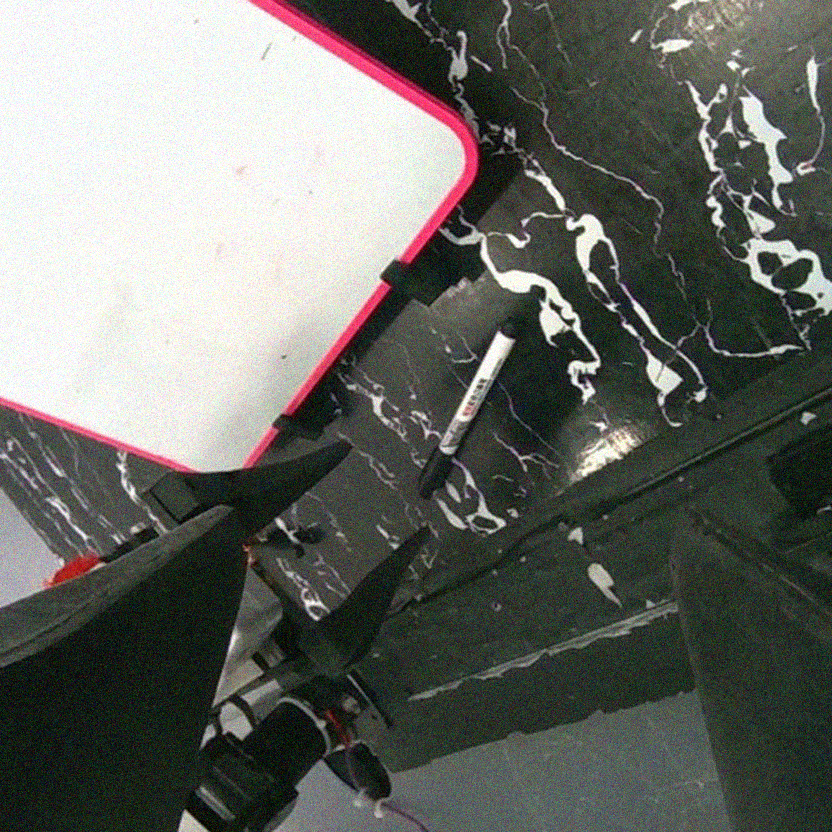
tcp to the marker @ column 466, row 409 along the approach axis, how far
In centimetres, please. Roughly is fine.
20 centimeters.
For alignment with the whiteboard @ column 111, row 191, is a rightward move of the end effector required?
No.
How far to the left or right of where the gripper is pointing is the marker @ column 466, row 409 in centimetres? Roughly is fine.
1 centimeter right.
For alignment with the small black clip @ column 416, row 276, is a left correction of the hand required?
Yes.
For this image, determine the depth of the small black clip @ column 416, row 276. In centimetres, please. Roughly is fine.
38 centimeters.
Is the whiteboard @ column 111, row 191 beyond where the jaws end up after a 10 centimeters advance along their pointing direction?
Yes.
